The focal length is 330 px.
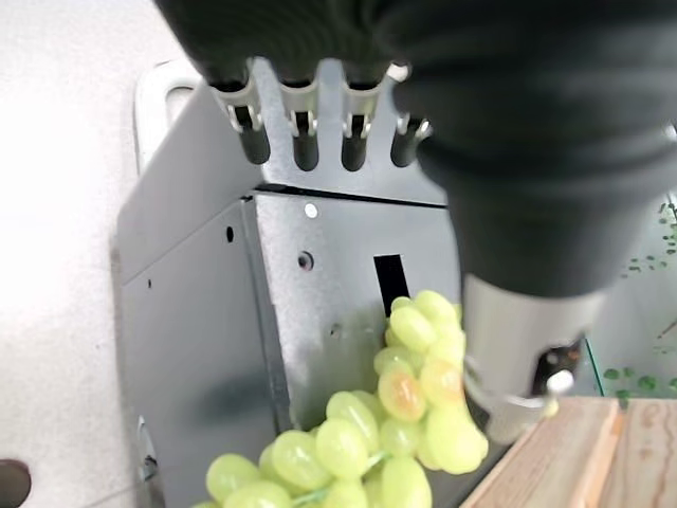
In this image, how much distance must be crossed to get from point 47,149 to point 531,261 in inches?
27.12

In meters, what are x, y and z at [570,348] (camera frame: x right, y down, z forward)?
(0.046, 0.015, 0.068)

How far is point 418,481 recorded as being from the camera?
0.15m

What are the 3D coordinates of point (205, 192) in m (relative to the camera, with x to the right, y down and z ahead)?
(-0.104, -0.061, 0.250)

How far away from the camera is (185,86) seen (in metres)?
0.68

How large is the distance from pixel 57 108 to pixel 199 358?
549mm

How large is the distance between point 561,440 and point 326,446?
0.29 metres

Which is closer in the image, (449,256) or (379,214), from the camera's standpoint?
(379,214)

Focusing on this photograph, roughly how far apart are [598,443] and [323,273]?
0.29 meters

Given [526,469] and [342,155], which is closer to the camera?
[342,155]

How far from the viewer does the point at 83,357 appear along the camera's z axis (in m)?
0.47

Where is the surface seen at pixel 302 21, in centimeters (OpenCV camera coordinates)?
(-0.8, -4.8, 6.3)

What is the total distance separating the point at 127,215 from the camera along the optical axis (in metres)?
0.43

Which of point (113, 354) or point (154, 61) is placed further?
point (154, 61)

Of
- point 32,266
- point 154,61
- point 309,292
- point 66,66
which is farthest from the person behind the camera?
point 154,61

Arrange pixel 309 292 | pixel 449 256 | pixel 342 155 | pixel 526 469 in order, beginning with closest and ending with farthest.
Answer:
pixel 342 155
pixel 309 292
pixel 526 469
pixel 449 256

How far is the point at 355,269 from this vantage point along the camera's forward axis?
0.24 metres

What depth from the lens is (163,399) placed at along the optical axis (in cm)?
33.2

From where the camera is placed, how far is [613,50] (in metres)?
0.04

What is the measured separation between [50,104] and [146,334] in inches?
17.50

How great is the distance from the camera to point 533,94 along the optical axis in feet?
0.14

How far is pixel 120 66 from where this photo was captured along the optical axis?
61.4 centimetres

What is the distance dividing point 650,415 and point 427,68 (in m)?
0.43
